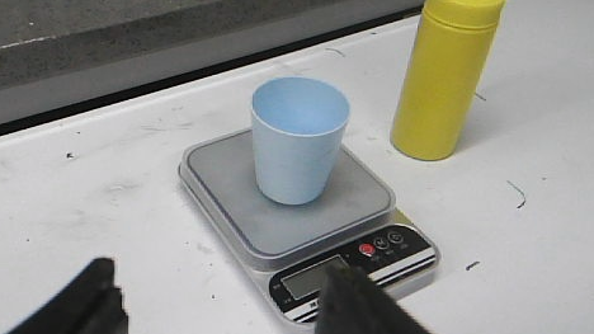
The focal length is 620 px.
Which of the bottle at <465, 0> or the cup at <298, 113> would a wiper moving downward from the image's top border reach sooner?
The bottle.
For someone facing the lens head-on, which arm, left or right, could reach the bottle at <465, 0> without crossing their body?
Left.
